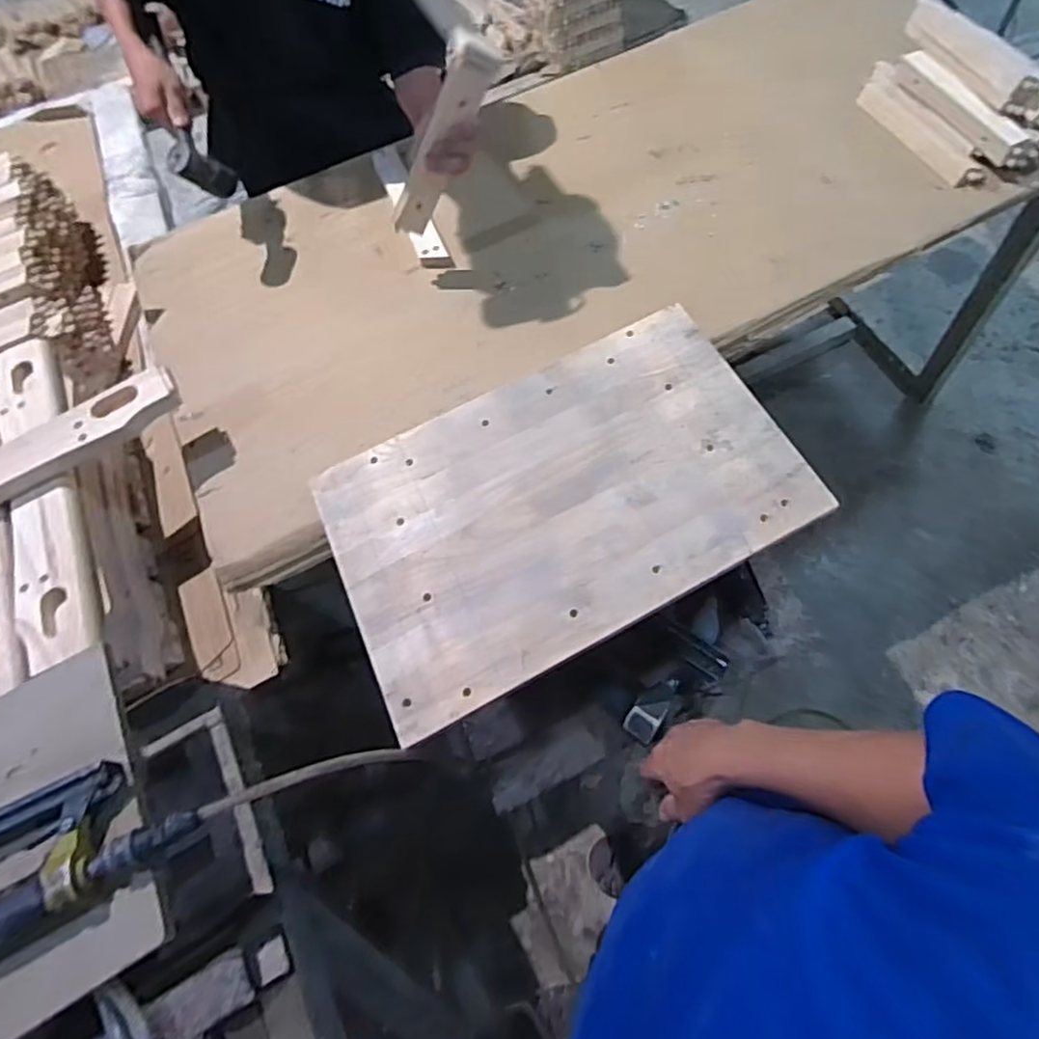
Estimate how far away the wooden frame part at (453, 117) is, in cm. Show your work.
Endpoints: (477, 32), (411, 235)
Physical size ≈ 28.2 cm
Size in pixels = √((477 − 411)² + (235 − 32)²) = 213 px
Focal length ≈ 650 px
Depth = focal length × physical size ÷ size in pixels = 650 × 28.2 ÷ 213 = 86.1 cm
